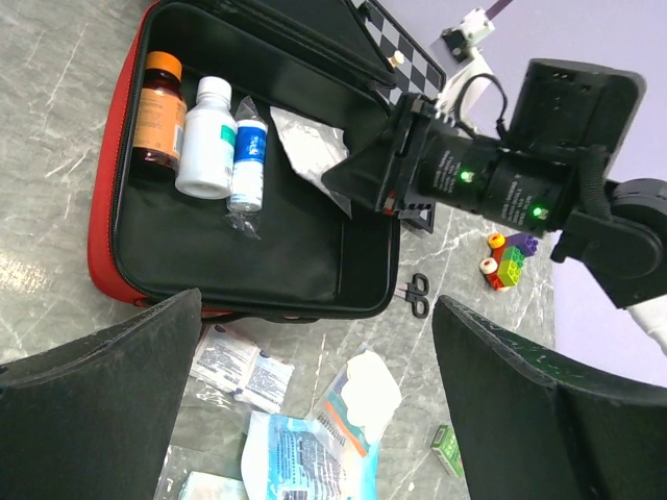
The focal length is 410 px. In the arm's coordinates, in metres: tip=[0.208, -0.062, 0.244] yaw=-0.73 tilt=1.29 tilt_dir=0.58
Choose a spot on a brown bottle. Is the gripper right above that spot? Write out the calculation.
Brown bottle: at (161, 119)
Going straight down, the gripper lands at: (124, 339)
Error right in the picture ≈ -0.017 m, ignoring height (the point only appears right of the landing spot because of the viewpoint)
Error up in the picture ≈ 0.161 m
Picture right, in the arm's axes = (cos(yaw), sin(yaw)) = (cos(-0.73), sin(-0.73)) = (0.745, -0.667)
Picture up, in the arm's axes = (-sin(yaw), cos(yaw)) = (0.667, 0.745)
Move = error right × picture right + error up × picture up = -0.017 × (0.745, -0.667) + 0.161 × (0.667, 0.745) = (0.095, 0.131) m
Goal = tip + move = (0.208, -0.062) + (0.095, 0.131) = (0.303, 0.069) m
Length of the move = √(0.095² + 0.131²) = 0.162 m
Lined up (within 0.02 m)? 0.162 ≥ 0.02, so no
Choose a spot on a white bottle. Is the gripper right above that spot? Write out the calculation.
White bottle: at (206, 158)
Going straight down, the gripper lands at: (124, 339)
Error right in the picture ≈ 0.025 m
Error up in the picture ≈ 0.143 m
Picture right, in the arm's axes = (cos(yaw), sin(yaw)) = (cos(-0.73), sin(-0.73)) = (0.745, -0.667)
Picture up, in the arm's axes = (-sin(yaw), cos(yaw)) = (0.667, 0.745)
Move = error right × picture right + error up × picture up = 0.025 × (0.745, -0.667) + 0.143 × (0.667, 0.745) = (0.114, 0.090) m
Goal = tip + move = (0.208, -0.062) + (0.114, 0.090) = (0.322, 0.028) m
Length of the move = √(0.114² + 0.090²) = 0.145 m
Lined up (within 0.02 m)? 0.145 ≥ 0.02, so no
